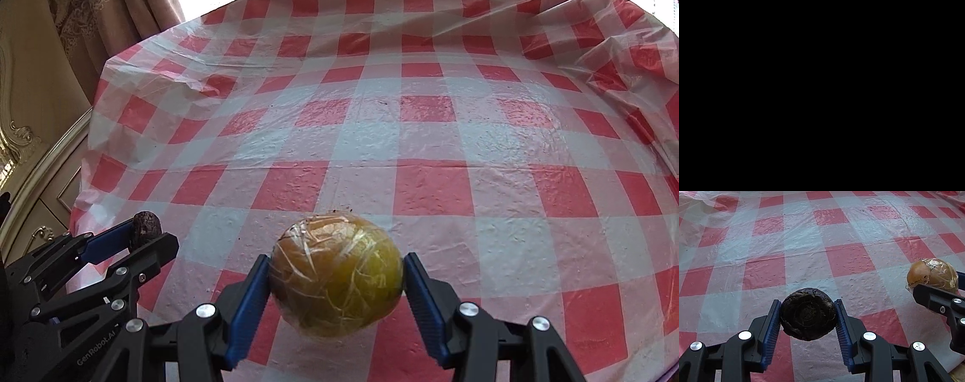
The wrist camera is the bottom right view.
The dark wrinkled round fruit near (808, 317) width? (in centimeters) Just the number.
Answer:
3.8
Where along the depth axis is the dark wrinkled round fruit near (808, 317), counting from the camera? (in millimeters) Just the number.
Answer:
108
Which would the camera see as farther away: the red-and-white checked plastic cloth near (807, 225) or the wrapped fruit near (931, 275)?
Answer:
red-and-white checked plastic cloth
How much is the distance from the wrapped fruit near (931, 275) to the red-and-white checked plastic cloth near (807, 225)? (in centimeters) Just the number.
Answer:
21.2
